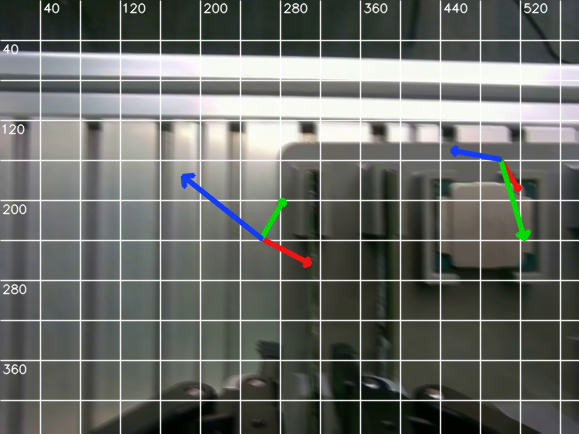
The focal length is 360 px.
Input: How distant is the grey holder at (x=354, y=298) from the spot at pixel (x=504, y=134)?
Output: Measured in 3D, the distance from the spot at pixel (x=504, y=134) to the grey holder at (x=354, y=298) is 12.7 cm.
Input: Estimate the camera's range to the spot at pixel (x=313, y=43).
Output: The spot at pixel (x=313, y=43) lies at roughly 104.2 cm from the camera.
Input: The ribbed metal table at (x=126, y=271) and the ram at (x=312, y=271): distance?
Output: Taking depth into account, the ribbed metal table at (x=126, y=271) and the ram at (x=312, y=271) are 10.3 cm apart.
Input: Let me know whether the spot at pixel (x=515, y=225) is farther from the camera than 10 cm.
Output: Yes.
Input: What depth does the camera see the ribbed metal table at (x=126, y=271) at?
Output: From the viewpoint of this photo, the ribbed metal table at (x=126, y=271) is 19.5 cm away.
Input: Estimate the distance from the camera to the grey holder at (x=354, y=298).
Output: Looking through the camera, the grey holder at (x=354, y=298) is about 18.9 cm away.
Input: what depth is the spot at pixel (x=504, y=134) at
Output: In this image, the depth of the spot at pixel (x=504, y=134) is roughly 20.1 cm.
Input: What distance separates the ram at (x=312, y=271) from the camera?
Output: Measured from the camera, the ram at (x=312, y=271) is 17.2 cm away.
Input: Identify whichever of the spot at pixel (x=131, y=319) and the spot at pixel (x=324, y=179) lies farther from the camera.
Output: Of the spot at pixel (x=131, y=319) and the spot at pixel (x=324, y=179), the more distant from the viewpoint is the spot at pixel (x=131, y=319).
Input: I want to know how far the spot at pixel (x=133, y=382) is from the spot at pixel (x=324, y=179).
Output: In the real scene, the spot at pixel (x=133, y=382) and the spot at pixel (x=324, y=179) are separated by 15.0 cm, point to point.
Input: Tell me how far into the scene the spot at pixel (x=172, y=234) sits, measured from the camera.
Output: The camera is separated from the spot at pixel (x=172, y=234) by 19.6 cm.
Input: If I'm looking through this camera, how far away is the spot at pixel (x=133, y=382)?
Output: Relative to the camera, the spot at pixel (x=133, y=382) sits at a depth of 19.3 cm.
